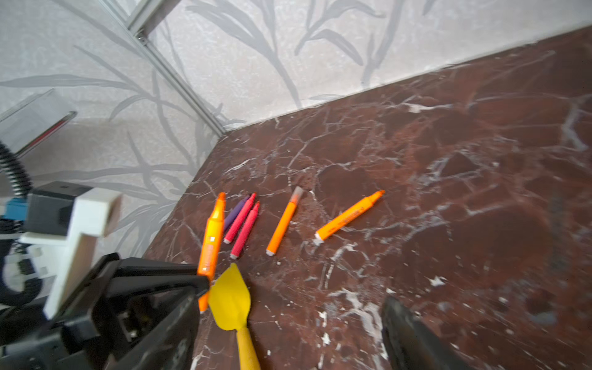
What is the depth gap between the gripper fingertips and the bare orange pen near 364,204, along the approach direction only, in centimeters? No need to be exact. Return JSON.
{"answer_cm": 21}
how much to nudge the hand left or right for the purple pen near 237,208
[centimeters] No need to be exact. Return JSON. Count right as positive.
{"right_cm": -11}
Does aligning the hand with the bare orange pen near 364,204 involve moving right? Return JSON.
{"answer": true}
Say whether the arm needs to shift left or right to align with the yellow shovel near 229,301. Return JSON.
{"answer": "left"}
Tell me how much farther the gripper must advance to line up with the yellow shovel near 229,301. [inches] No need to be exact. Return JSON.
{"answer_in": 7}
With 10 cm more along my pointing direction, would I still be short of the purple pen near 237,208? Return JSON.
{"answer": true}
